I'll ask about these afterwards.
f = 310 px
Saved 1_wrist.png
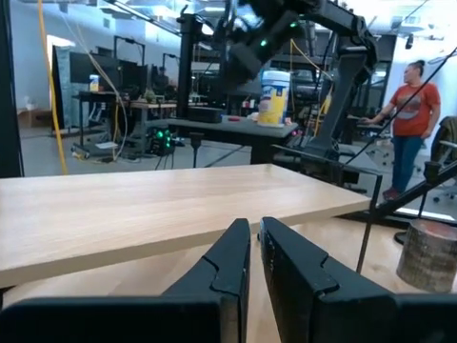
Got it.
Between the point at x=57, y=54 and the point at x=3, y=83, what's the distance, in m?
About 2.63 m, straight-line.

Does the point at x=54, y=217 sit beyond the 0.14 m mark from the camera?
yep

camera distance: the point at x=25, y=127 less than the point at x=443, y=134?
nope

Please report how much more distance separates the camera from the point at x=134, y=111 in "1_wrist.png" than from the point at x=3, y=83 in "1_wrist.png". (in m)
I'd say 2.72 m.

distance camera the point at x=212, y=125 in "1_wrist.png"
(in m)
Approximately 1.20 m.

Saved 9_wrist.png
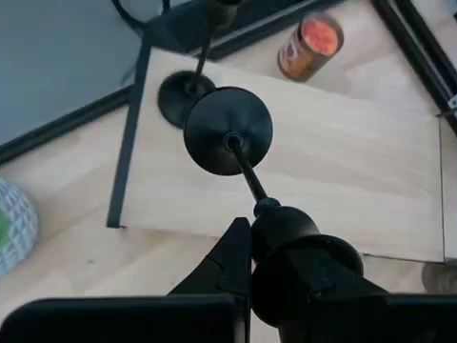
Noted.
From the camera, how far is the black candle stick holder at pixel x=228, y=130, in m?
0.21 m, roughly.

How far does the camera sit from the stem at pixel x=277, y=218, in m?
0.10 m, roughly.

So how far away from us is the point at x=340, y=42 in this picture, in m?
0.50 m or so.

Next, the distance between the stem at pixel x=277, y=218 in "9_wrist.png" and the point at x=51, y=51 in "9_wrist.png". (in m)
1.49 m

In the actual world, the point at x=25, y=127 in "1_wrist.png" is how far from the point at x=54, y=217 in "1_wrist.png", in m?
Straight line: 5.82 m.

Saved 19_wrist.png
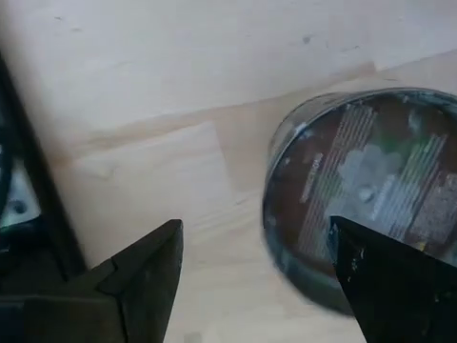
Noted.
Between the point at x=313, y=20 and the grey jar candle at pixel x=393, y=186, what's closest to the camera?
It's the grey jar candle at pixel x=393, y=186.

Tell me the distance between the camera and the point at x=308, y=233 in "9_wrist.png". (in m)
Depth: 0.09 m.

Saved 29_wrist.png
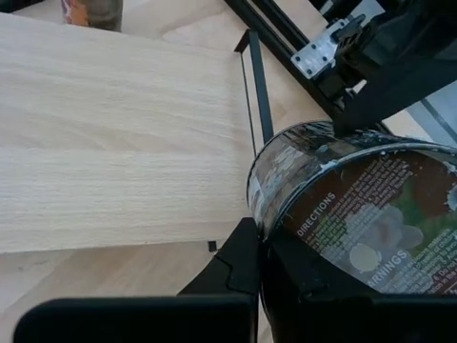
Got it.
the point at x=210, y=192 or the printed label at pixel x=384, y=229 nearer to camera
The printed label at pixel x=384, y=229 is nearer the lens.

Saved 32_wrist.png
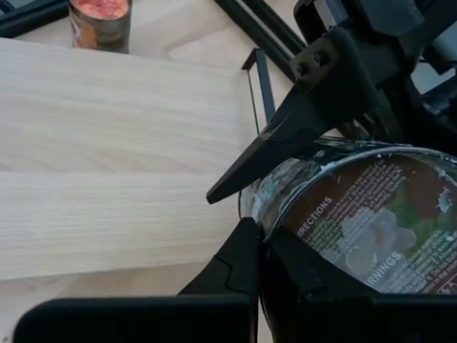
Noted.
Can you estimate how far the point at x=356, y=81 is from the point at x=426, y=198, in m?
It's about 0.05 m.

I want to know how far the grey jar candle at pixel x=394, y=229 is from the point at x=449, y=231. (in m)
Close to 0.02 m.

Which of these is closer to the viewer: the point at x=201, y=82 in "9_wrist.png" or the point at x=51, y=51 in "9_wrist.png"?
The point at x=201, y=82 in "9_wrist.png".

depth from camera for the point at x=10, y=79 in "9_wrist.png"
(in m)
Roughly 1.21 m.

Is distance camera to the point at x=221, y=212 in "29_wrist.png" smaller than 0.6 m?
yep

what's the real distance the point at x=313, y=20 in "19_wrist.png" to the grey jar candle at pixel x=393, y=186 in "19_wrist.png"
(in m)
I'd say 0.10 m.

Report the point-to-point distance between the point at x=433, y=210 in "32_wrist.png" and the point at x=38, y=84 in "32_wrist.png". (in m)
Roughly 0.29 m in a straight line.

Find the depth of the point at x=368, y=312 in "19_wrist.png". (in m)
About 0.08 m.

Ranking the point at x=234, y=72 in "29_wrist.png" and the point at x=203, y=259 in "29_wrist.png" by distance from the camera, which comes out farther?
the point at x=203, y=259 in "29_wrist.png"

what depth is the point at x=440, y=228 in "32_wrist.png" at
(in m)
About 0.11 m from the camera.

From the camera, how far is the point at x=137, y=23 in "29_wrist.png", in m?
Its depth is about 0.47 m.

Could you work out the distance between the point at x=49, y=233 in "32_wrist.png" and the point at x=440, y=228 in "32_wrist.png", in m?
That's roughly 0.24 m.

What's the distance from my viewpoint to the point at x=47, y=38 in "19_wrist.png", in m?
0.19 m, roughly.

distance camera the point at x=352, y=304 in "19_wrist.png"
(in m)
I'd estimate 0.09 m.

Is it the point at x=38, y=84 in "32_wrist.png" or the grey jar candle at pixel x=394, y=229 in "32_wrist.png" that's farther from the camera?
It would be the point at x=38, y=84 in "32_wrist.png".

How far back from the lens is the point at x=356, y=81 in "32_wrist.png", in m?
Somewhere near 0.11 m.

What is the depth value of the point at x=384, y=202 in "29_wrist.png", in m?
Maybe 0.11 m.

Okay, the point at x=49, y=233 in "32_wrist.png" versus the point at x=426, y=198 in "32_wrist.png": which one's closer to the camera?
The closer one is the point at x=426, y=198 in "32_wrist.png".

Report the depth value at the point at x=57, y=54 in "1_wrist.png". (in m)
That's 4.55 m.

